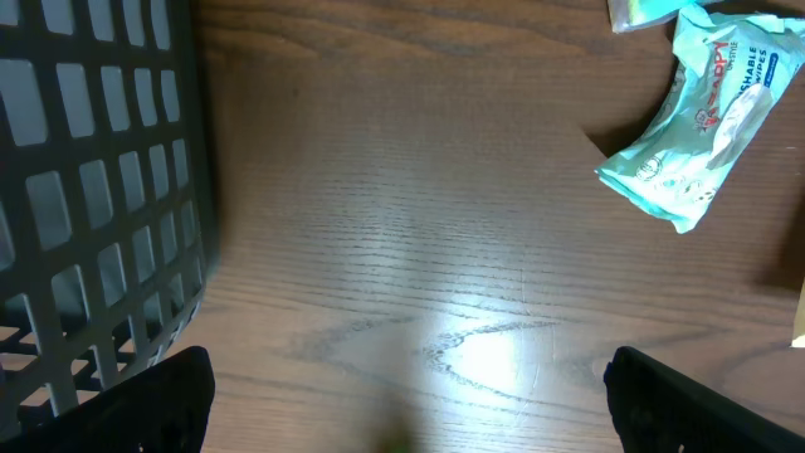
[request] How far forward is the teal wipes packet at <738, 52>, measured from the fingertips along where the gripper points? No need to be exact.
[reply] 14 centimeters
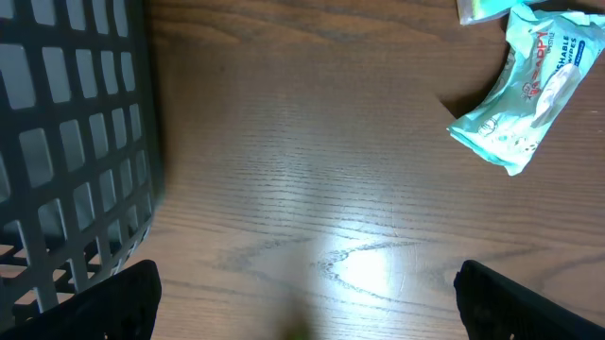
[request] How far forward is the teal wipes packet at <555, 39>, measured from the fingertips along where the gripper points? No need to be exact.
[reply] 14 centimeters
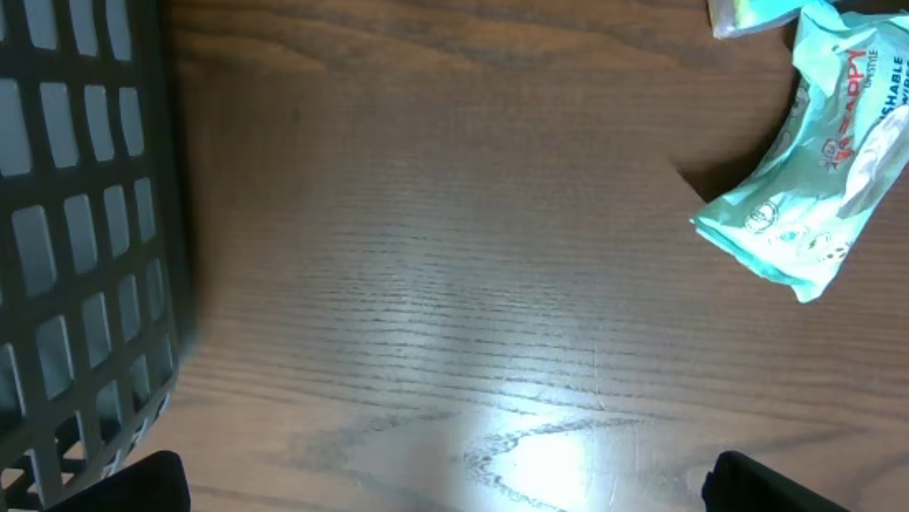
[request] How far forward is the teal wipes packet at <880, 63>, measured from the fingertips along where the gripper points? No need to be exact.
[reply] 14 centimeters
